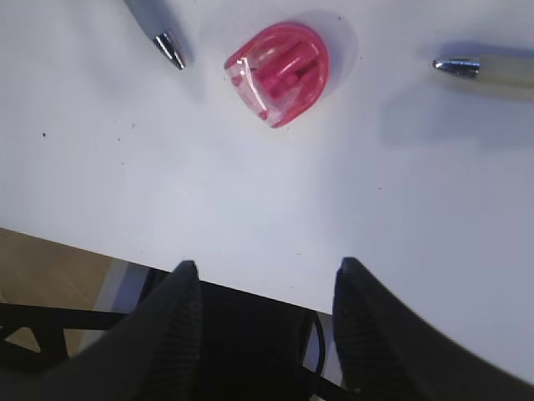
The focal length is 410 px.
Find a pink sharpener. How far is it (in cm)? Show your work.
Location: (277, 73)
Opposite edges: (243, 100), (322, 41)
Span in the image = sqrt((322 - 243)**2 + (100 - 41)**2) = 99 px
Real span ~ 3.9 cm
Depth = focal length * real span / span in the image = 410 * 3.9 / 99 = 16.2 cm
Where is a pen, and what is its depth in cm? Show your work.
Location: (490, 68)
Opposite edges: (482, 82), (485, 55)
Span in the image = sqrt((485 - 482)**2 + (82 - 55)**2) = 27 px
Real span ~ 1.0 cm
Depth = focal length * real span / span in the image = 410 * 1.0 / 27 = 15.2 cm
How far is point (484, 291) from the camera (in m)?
0.220
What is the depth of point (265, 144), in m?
0.199
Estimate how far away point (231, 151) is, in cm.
20.4
